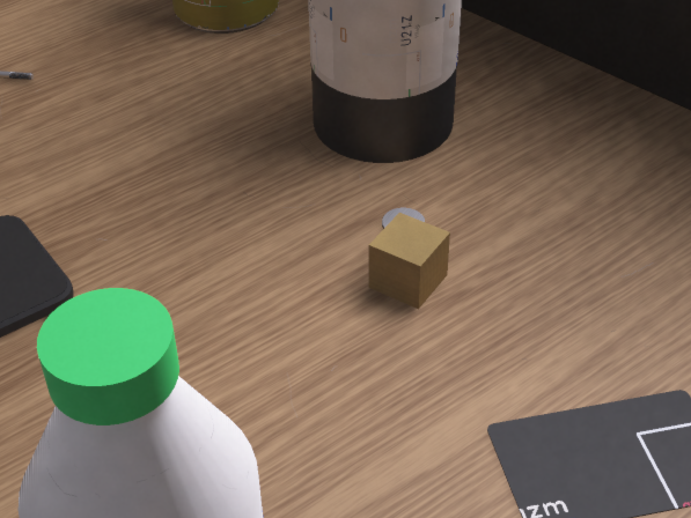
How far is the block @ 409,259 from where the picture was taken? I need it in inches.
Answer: 19.5 inches
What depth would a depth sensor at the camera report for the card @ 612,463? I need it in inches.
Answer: 17.5 inches
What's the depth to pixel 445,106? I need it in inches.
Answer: 23.0 inches
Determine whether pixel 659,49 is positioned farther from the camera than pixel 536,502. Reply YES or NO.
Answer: YES
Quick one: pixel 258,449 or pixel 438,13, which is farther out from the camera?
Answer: pixel 438,13
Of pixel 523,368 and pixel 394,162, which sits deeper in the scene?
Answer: pixel 394,162
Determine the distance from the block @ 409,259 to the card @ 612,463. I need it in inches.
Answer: 4.8 inches
